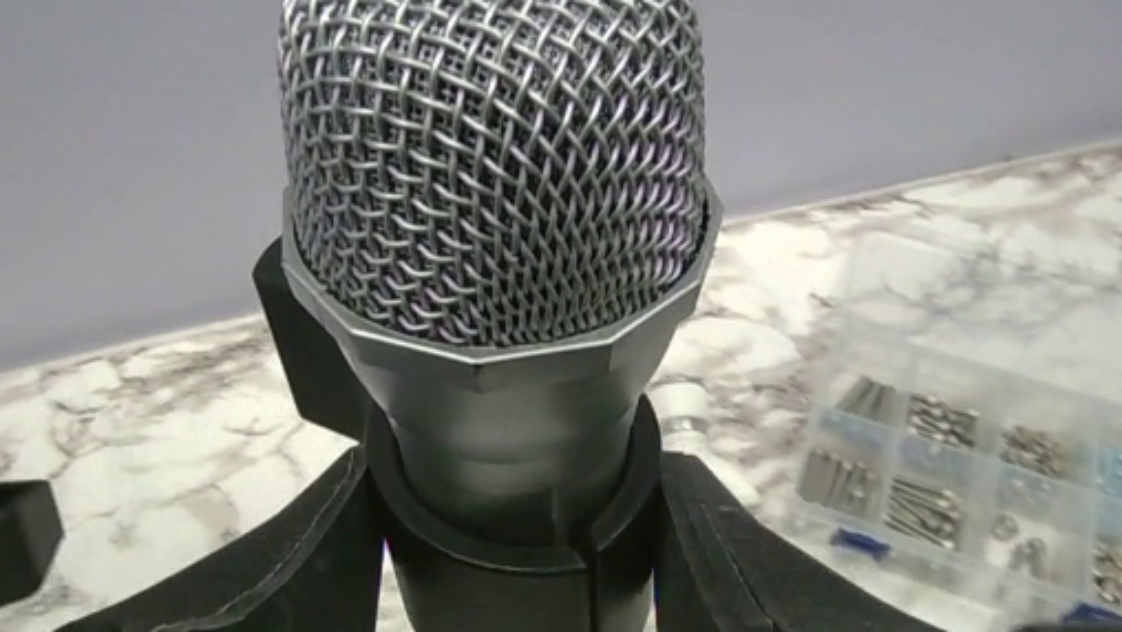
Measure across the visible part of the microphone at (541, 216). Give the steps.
Physical size: about 4.9 cm
Edge pixels: (282, 222), (722, 212)
Size in the image = sqrt((722 - 282)^2 + (222 - 212)^2) = 440 px
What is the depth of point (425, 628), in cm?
14.2
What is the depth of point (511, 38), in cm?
7.4
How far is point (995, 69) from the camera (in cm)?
61.0
